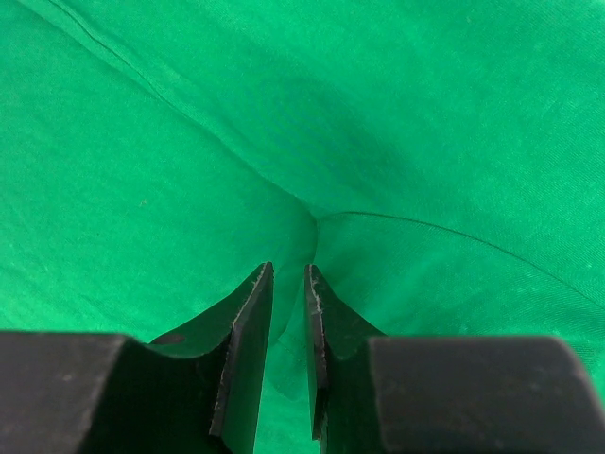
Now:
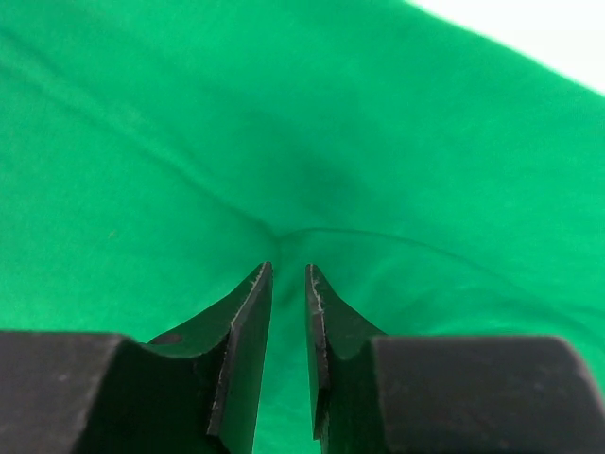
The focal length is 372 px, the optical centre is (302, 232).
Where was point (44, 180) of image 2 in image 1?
[79, 142]
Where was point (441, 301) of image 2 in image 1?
[495, 304]
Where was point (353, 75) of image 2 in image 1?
[415, 40]
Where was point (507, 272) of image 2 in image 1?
[577, 279]
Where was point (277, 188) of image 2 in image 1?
[319, 165]
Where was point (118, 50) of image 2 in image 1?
[160, 6]
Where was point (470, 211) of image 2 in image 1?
[539, 204]
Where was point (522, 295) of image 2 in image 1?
[593, 307]
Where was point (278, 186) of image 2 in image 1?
[320, 163]
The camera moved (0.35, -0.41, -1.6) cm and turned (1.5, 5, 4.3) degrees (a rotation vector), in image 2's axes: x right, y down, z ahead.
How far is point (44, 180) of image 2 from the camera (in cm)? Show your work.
Same point in image 1: (79, 142)
Lens distortion: small
Corrected for the turn = (79, 142) rotated by (-1.5, -5, -4.3) degrees = (28, 166)
Shift in x = 28 - 44 = -16 px
Pixels from centre = 28 - 302 = -274 px
Depth = (focal length · move right - pixels from centre · move ahead) / shift = (372 · 0.35 - (-274) · (-1.6)) / (-16) = (130.2 - 438.4) / (-16) = -308.2 / (-16) = 19.3 cm
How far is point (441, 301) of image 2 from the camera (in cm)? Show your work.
Same point in image 1: (495, 304)
Lens distortion: small
Corrected for the turn = (495, 304) rotated by (-1.5, -5, -4.3) degrees = (461, 298)
Shift in x = 461 - 441 = 20 px
Pixels from centre = 461 - 302 = 159 px
Depth = (focal length · move right - pixels from centre · move ahead) / shift = (372 · 0.35 - 159 · (-1.6)) / 20 = (130.2 - (-254.4)) / 20 = 384.6 / 20 = 19.2 cm
